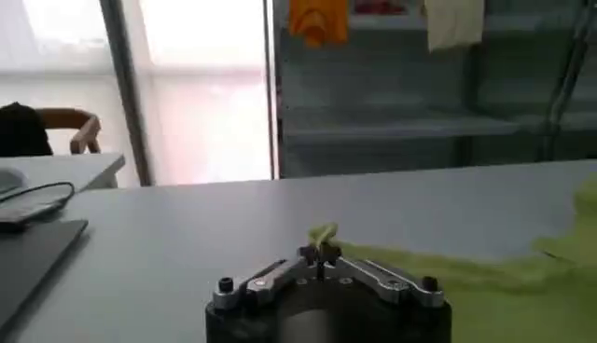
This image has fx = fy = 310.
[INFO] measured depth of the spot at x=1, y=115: 1.23 meters
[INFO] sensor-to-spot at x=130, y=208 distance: 0.44 meters
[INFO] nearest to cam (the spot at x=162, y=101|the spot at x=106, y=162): the spot at x=106, y=162
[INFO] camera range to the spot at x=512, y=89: 1.41 meters
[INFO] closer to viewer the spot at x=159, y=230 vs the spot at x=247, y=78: the spot at x=159, y=230
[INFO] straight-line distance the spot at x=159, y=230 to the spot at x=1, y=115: 1.37 meters
